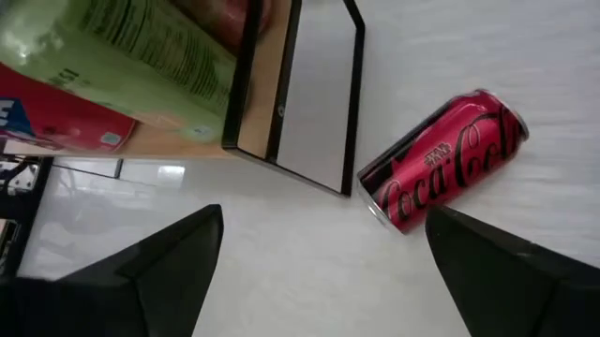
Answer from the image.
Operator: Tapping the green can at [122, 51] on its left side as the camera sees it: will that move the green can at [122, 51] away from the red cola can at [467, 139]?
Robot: No
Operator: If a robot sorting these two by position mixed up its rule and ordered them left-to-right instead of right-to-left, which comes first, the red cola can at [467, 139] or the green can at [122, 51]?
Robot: The green can
